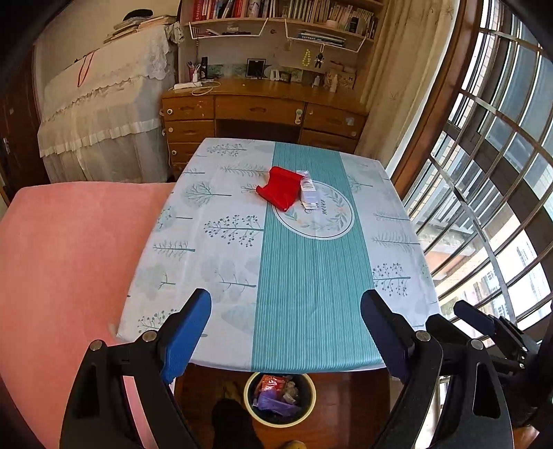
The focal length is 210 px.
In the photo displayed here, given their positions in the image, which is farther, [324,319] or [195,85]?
[195,85]

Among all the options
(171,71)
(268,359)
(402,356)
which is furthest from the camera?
(171,71)

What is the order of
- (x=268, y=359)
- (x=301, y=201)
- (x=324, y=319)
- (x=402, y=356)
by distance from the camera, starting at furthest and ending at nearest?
(x=301, y=201), (x=324, y=319), (x=268, y=359), (x=402, y=356)

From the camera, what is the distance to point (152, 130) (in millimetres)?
1071

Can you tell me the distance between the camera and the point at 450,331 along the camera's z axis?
0.110m

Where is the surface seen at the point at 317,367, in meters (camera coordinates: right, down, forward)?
(0.059, 0.235, 0.322)

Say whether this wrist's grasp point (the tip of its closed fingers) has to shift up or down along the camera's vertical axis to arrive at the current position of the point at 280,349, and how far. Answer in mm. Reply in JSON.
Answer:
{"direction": "down", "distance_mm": 167}

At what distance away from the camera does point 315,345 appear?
0.351 m

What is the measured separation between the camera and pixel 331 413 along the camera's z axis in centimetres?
71.0

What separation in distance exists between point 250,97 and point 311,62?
61.8 centimetres

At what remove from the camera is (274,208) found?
1.760 ft

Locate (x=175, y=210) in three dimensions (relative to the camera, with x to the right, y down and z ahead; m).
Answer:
(-0.280, -0.065, 0.488)

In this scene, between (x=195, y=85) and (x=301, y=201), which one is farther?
(x=195, y=85)

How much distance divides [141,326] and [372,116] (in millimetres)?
1242

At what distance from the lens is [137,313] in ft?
1.062

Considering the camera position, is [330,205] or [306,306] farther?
[330,205]

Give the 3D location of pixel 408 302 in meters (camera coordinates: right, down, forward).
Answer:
(0.297, 0.159, 0.426)

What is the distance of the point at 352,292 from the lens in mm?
429

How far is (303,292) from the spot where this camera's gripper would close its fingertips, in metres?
0.296

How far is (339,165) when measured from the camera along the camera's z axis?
2.326 feet

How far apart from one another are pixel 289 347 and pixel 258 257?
19.8 cm

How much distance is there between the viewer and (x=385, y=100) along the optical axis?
0.754m

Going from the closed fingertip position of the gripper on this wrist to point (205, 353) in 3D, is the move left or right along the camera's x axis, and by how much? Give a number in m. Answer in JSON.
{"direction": "left", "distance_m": 0.139}

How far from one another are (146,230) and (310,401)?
81.4 cm

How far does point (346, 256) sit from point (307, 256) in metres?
0.098

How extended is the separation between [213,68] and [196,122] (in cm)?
58.6

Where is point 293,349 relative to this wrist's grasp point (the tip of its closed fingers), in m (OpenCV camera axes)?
(0.016, 0.169, 0.212)
